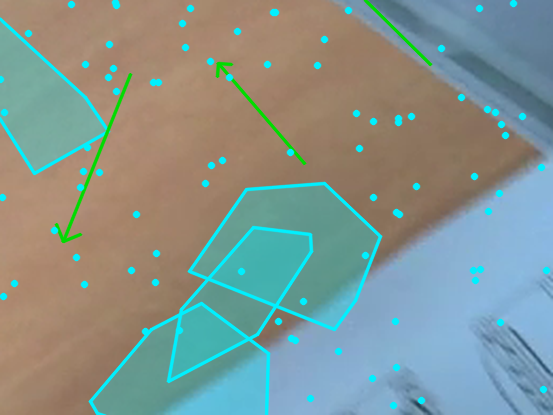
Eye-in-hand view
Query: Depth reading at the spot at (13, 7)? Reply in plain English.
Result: That's 16.0 inches.
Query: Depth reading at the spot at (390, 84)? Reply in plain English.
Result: The depth is 12.4 inches.
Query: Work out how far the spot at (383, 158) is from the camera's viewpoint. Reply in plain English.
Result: 11.6 inches.
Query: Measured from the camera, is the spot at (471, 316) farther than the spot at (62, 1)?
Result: No
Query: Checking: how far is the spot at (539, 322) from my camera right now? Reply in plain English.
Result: The camera is 8.8 inches from the spot at (539, 322).
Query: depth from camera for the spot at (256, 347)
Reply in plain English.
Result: It's 10.4 inches away.
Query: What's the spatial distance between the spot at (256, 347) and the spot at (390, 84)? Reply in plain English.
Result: Somewhere around 4.3 inches.
